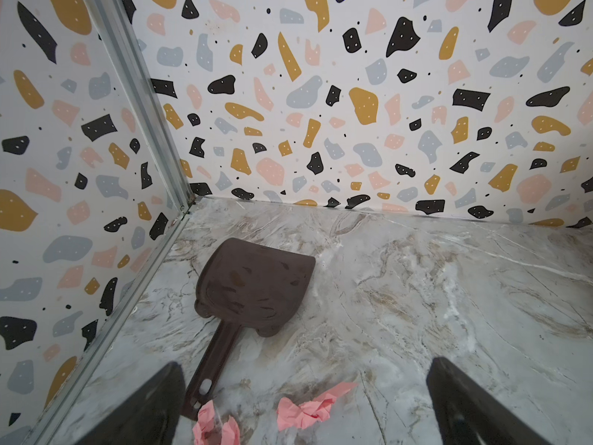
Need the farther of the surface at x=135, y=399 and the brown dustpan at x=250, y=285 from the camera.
the brown dustpan at x=250, y=285
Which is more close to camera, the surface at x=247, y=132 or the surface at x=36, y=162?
the surface at x=36, y=162
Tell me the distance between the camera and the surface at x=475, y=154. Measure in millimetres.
433 millimetres
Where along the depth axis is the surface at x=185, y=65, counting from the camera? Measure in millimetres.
412 millimetres
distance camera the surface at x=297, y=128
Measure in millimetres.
449 millimetres
